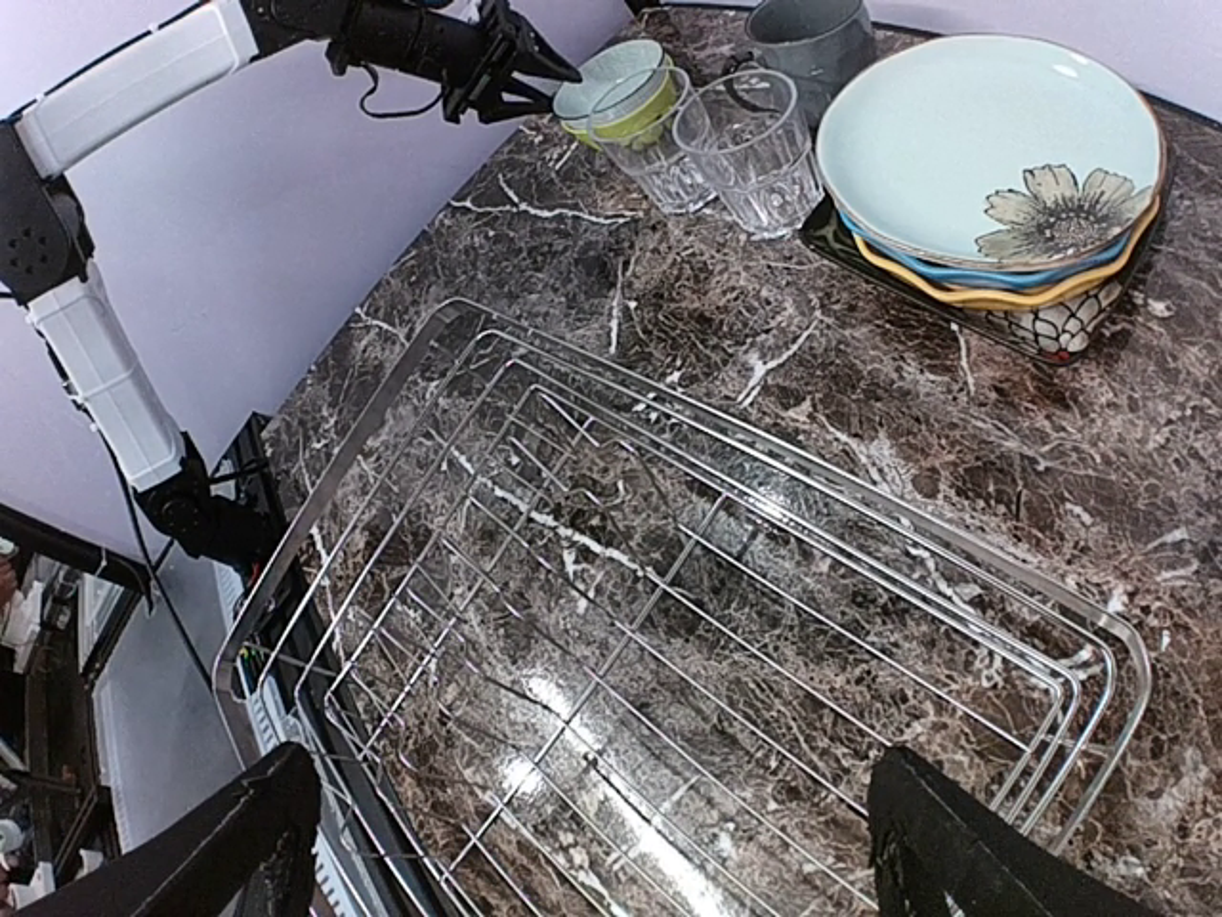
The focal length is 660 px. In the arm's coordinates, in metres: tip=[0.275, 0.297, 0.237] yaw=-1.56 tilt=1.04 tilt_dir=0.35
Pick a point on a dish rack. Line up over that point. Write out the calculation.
Dish rack: at (600, 644)
Spot straight below the gripper: (844, 774)
Gap right in the picture: about -0.131 m
Gap up in the picture: about 0.083 m
Picture right, in the arm's axes = (cos(yaw), sin(yaw)) = (cos(-1.56), sin(-1.56)) = (0.011, -1.000)
Picture up, in the arm's axes = (-sin(yaw), cos(yaw)) = (1.000, 0.011)
Move = gap right * picture right + gap up * picture up = -0.131 * (0.011, -1.000) + 0.083 * (1.000, 0.011) = (0.082, 0.132) m
New position = tip + move = (0.275, 0.297) + (0.082, 0.132) = (0.357, 0.429) m
Distance to move = sqrt(0.082^2 + 0.132^2) = 0.155 m
Lined up already (within 0.02 m)? 0.155 >= 0.02, so no
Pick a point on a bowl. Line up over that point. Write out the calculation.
Bowl: at (978, 151)
Spot straight below the gripper: (844, 774)
Gap right in the picture: about 0.150 m
Gap up in the picture: about 0.289 m
Picture right, in the arm's axes = (cos(yaw), sin(yaw)) = (cos(-1.56), sin(-1.56)) = (0.011, -1.000)
Picture up, in the arm's axes = (-sin(yaw), cos(yaw)) = (1.000, 0.011)
Move = gap right * picture right + gap up * picture up = 0.150 * (0.011, -1.000) + 0.289 * (1.000, 0.011) = (0.291, -0.147) m
New position = tip + move = (0.275, 0.297) + (0.291, -0.147) = (0.566, 0.150) m
Distance to move = sqrt(0.291^2 + (-0.147)^2) = 0.326 m
Lined up already (within 0.02 m)? 0.326 >= 0.02, so no
